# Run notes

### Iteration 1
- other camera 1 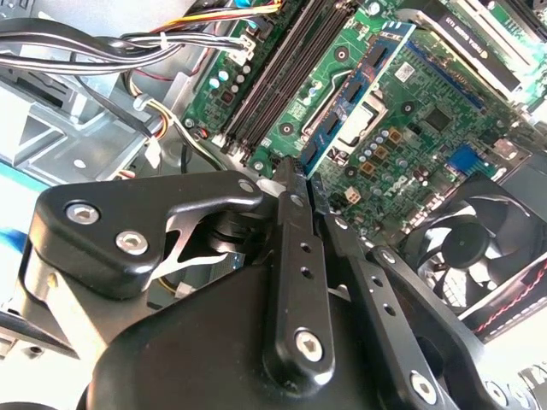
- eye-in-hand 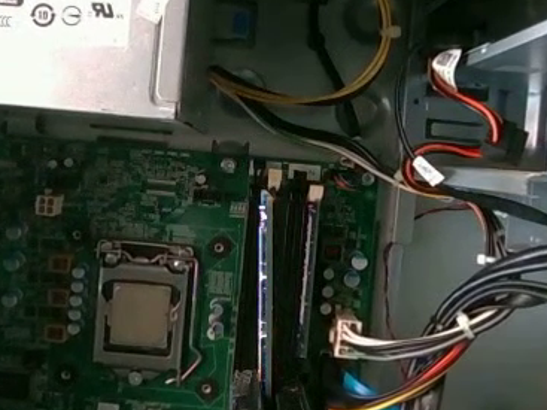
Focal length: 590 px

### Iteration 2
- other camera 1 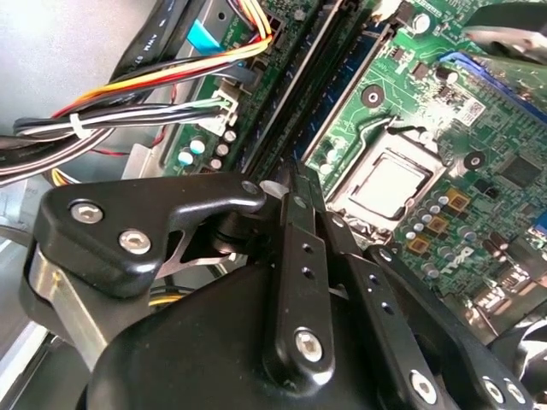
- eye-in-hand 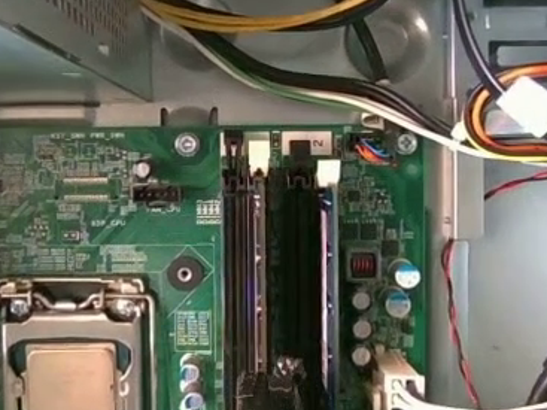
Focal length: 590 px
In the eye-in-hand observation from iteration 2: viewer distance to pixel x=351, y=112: 19.8 cm.
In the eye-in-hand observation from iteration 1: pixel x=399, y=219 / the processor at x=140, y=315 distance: 14.5 cm.
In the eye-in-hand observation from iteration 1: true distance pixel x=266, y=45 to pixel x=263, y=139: 5.1 cm.
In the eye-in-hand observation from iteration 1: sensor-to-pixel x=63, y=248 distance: 30.5 cm.
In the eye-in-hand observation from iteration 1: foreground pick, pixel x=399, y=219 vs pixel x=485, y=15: Pixel x=485, y=15.
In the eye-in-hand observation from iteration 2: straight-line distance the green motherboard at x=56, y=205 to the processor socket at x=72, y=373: 5.6 cm.
